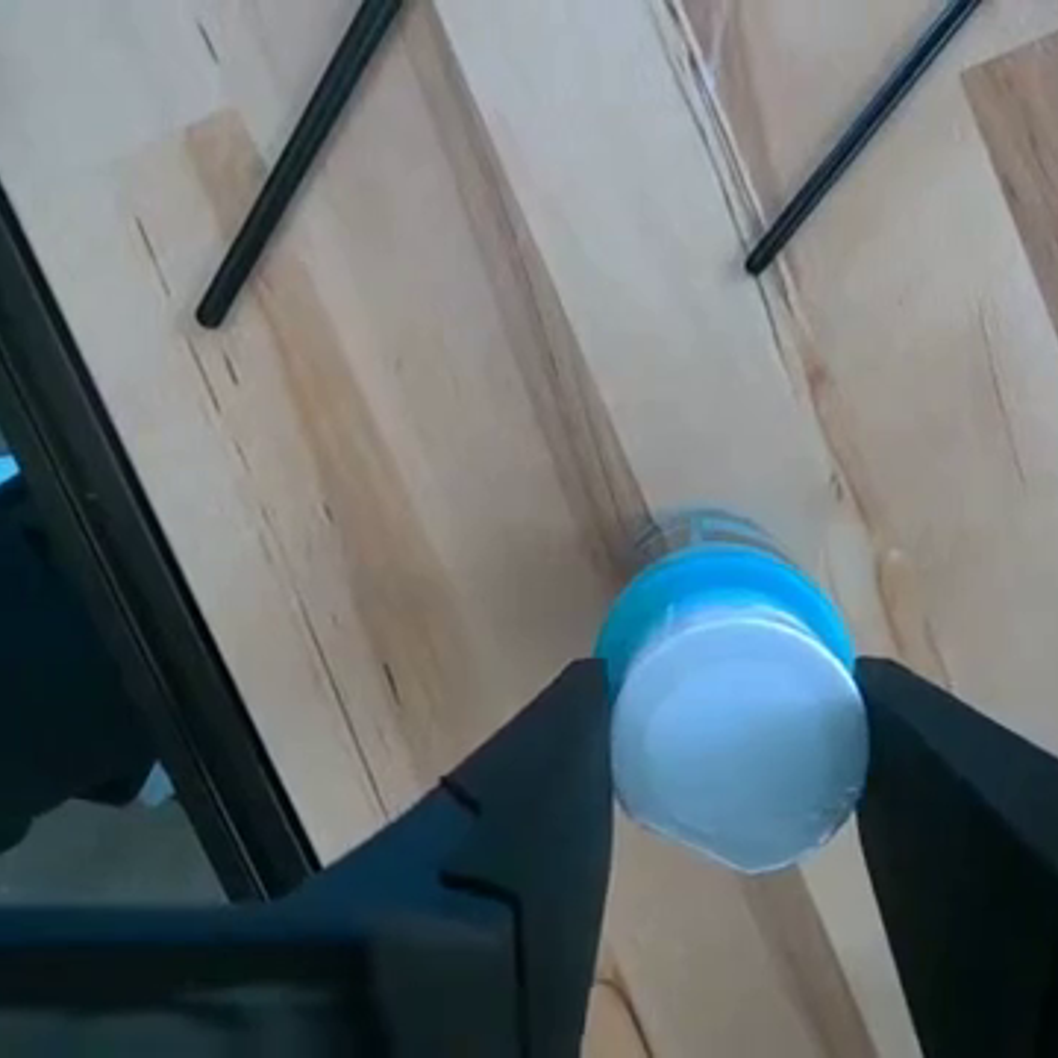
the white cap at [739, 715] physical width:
2.6cm.
